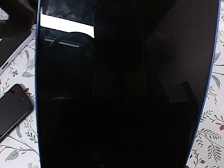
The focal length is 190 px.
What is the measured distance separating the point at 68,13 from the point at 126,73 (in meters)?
0.031

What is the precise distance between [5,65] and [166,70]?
0.383m

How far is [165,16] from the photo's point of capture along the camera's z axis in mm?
65

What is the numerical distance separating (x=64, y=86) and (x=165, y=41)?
0.042 m

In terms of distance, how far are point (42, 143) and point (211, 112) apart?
0.262m

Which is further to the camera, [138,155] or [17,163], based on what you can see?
[17,163]

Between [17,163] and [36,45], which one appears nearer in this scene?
[36,45]

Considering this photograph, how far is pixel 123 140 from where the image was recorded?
0.079 metres

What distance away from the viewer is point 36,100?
2.98 inches

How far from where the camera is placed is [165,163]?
8.2cm

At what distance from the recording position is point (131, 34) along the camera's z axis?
6.7cm

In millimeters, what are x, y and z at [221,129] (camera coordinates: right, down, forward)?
(167, 68, 253)

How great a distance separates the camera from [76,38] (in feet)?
0.223

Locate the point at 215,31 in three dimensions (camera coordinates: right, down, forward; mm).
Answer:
(40, -20, 65)

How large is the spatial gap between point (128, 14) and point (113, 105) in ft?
0.114

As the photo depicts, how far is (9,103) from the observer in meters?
0.320

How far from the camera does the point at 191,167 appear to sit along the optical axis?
240 millimetres

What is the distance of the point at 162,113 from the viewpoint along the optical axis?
7.5 cm

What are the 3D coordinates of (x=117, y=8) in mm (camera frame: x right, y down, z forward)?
(2, -27, 65)

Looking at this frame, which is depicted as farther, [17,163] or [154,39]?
[17,163]

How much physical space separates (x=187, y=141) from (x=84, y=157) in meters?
0.047
